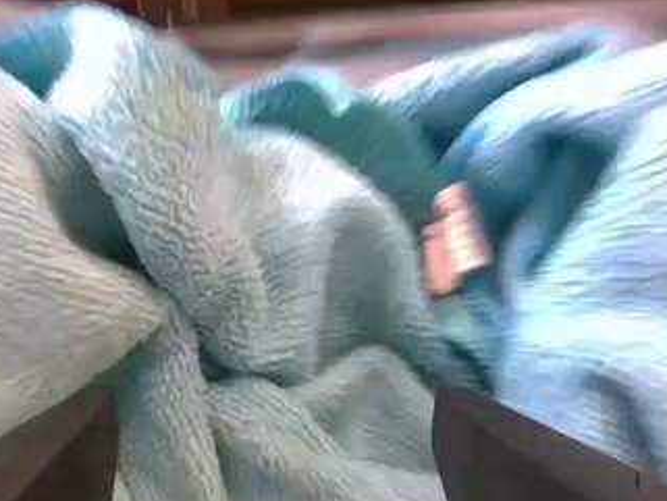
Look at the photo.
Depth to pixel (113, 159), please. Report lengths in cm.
10.6 cm
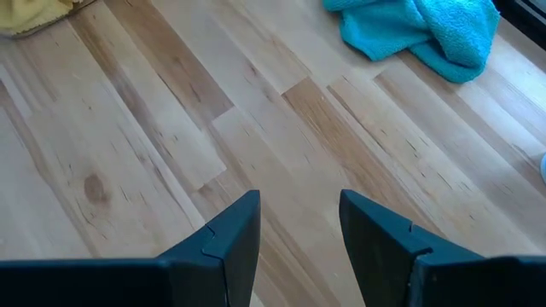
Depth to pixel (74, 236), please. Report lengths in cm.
24.3 cm
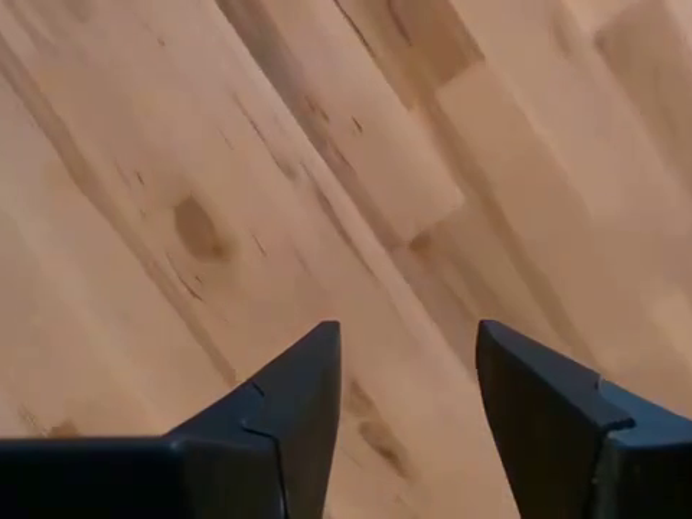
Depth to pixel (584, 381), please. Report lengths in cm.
7.2 cm
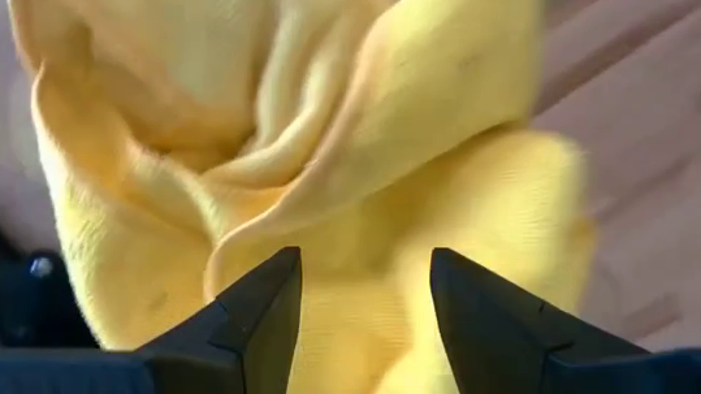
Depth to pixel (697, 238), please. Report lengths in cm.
33.4 cm
